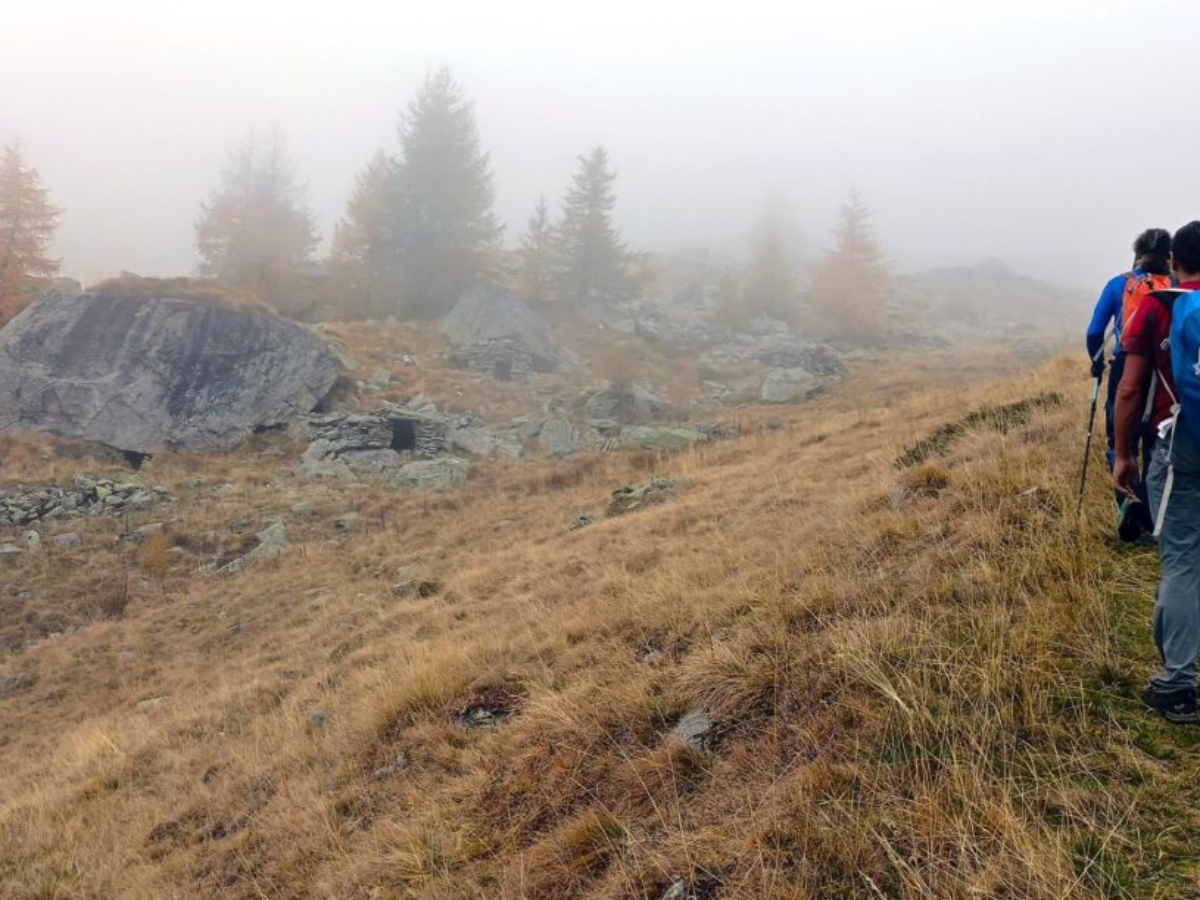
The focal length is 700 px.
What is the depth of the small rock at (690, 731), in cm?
382.4
